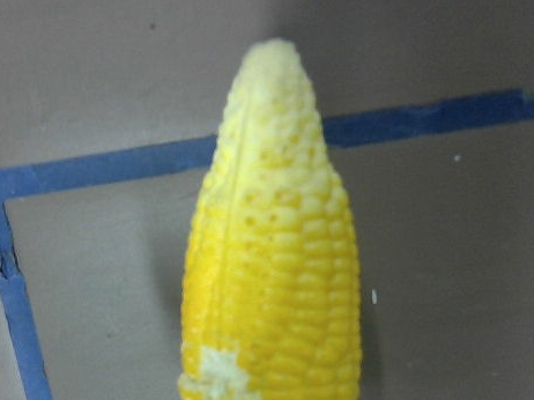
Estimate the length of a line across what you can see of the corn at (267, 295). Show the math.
True size ≈ 4.2 cm
Edges: (184, 292), (358, 300)
Apparent size = √((358 − 184)² + (300 − 292)²) = 174 px
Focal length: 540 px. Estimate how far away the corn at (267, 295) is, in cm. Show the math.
Depth = focal length × true size ÷ apparent size = 540 × 4.2 ÷ 174 = 13.0 cm
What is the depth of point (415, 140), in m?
0.172
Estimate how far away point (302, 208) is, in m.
0.119
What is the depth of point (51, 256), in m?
0.188
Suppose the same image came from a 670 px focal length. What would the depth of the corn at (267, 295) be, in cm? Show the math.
Depth = focal length × true size ÷ apparent size = 670 × 4.2 ÷ 174 = 16.2 cm
